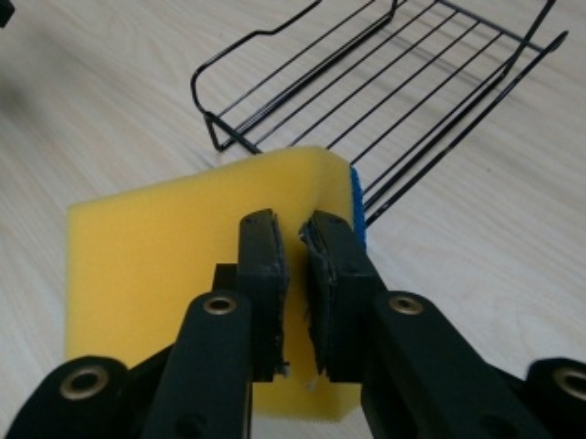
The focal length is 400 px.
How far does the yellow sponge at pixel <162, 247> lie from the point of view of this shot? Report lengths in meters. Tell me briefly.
About 0.142 m.
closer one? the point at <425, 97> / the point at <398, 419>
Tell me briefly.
The point at <398, 419>, by the look of it.
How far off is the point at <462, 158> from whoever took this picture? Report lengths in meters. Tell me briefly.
Around 0.281 m.
